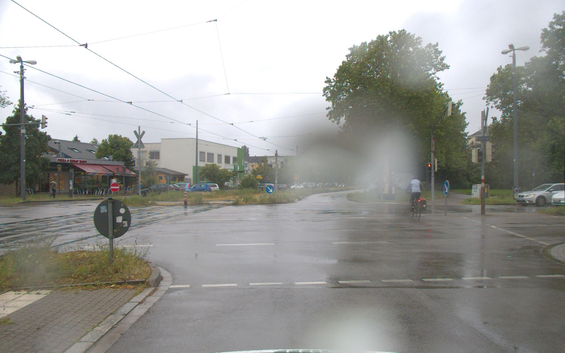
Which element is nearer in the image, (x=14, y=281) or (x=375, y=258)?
(x=14, y=281)

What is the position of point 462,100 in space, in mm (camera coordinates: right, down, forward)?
(17673, -7072, 47990)

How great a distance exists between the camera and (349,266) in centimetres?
865

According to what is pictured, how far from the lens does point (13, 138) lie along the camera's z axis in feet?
146

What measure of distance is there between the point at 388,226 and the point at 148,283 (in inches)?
429

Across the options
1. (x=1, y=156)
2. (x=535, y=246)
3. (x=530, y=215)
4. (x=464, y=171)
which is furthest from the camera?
(x=464, y=171)

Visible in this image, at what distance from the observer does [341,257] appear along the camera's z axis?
9.71m

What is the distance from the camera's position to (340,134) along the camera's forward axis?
5249cm

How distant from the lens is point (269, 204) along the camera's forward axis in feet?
104

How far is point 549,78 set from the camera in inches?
1573

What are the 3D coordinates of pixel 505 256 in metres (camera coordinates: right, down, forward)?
(4.63, 1.67, 10.07)

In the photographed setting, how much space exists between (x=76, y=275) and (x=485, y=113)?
18803 mm

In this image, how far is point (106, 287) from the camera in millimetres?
6574

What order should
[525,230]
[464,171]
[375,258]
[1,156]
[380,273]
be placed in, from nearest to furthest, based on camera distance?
[380,273]
[375,258]
[525,230]
[1,156]
[464,171]

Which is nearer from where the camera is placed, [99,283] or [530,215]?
[99,283]

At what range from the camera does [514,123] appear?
35.2 m

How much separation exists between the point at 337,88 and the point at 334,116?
108 inches

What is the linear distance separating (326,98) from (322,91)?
104cm

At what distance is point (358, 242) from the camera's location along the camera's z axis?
11906 millimetres

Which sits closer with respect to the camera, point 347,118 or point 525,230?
point 525,230

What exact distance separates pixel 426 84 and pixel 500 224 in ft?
97.3

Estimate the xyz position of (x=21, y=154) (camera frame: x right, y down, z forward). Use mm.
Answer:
(-24800, -1677, 44259)

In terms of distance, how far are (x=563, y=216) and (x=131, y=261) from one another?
64.4ft
